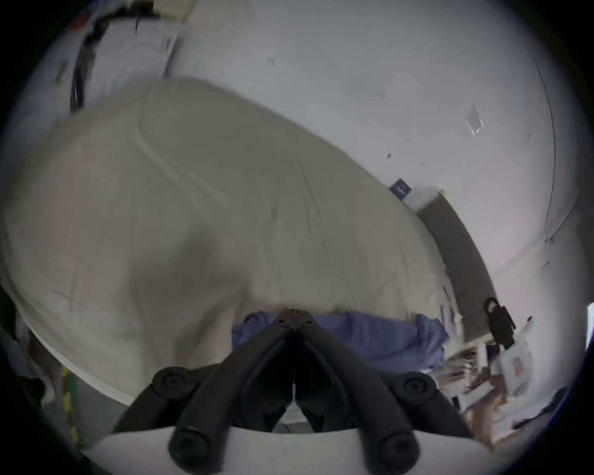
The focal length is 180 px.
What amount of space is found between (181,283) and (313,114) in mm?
1097

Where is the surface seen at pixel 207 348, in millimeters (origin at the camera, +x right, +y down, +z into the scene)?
(-95, 116, 145)

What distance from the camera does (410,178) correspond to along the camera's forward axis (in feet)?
3.725

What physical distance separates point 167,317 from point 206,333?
0.147 ft

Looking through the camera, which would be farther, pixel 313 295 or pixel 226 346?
pixel 313 295

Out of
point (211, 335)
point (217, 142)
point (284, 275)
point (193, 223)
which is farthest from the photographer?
point (217, 142)

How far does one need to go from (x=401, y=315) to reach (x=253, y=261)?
0.419 meters

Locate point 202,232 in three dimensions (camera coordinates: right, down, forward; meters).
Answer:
(-0.126, -0.009, 0.212)

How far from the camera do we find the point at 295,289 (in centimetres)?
25.0

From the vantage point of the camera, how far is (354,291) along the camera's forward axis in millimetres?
323

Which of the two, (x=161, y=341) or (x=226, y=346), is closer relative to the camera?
(x=161, y=341)

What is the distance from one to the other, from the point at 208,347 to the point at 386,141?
131.0 cm

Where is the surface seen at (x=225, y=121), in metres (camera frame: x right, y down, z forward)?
(-0.203, -0.328, 0.393)

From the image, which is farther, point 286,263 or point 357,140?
point 357,140

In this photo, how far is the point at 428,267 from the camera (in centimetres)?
74.4

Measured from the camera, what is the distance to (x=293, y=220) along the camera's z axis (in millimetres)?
327

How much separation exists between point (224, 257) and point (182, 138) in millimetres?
276

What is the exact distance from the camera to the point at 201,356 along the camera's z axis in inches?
5.40

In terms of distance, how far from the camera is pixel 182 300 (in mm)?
157

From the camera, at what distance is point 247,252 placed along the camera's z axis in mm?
237

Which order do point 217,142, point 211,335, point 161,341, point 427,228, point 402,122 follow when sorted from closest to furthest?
point 161,341 → point 211,335 → point 217,142 → point 402,122 → point 427,228

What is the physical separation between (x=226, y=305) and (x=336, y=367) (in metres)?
0.163

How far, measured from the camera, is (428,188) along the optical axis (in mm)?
1163
